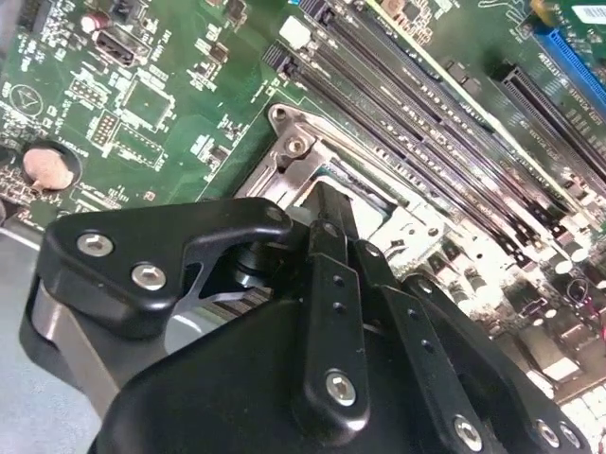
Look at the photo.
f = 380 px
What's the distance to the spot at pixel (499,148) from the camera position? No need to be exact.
16 centimeters.

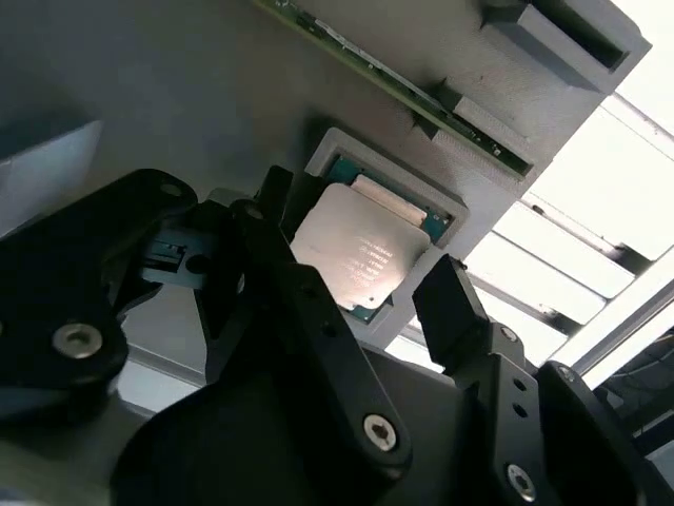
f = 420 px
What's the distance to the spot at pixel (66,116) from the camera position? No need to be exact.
14 centimeters.

